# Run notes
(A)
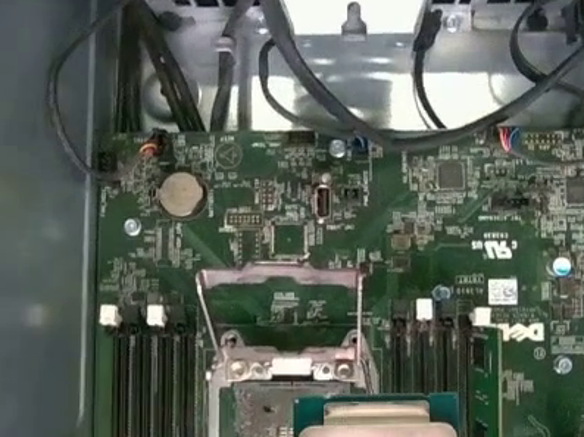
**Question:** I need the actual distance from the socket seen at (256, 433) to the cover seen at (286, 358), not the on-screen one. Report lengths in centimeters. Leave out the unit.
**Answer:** 3.6

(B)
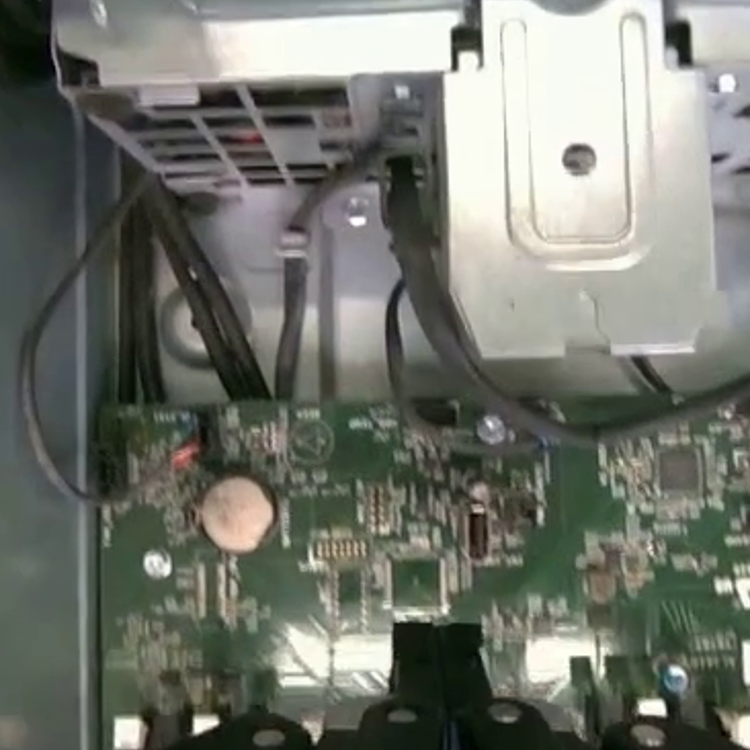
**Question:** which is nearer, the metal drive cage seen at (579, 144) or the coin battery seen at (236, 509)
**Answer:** metal drive cage

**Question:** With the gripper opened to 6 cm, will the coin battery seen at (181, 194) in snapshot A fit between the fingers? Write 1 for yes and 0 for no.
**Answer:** 1

